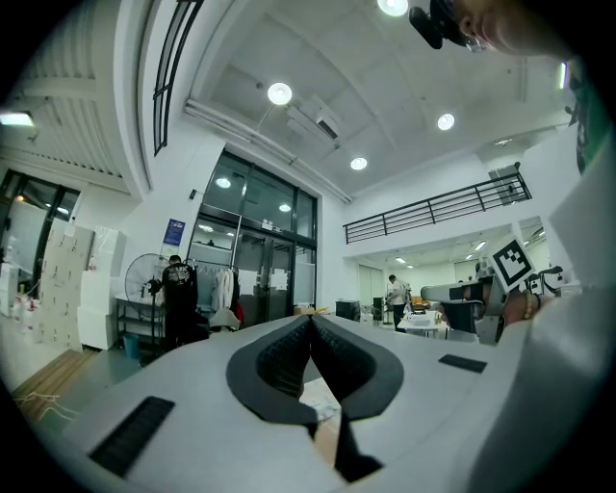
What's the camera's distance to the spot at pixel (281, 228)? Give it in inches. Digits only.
157.6
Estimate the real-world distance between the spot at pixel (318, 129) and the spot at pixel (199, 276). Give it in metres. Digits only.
4.497
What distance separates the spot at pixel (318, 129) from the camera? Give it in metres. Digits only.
3.338
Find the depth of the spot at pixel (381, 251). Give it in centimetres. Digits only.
461.1
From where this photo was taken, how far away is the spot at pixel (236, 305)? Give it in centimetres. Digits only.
238.9
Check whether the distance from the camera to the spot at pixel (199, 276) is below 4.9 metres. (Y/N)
Y.
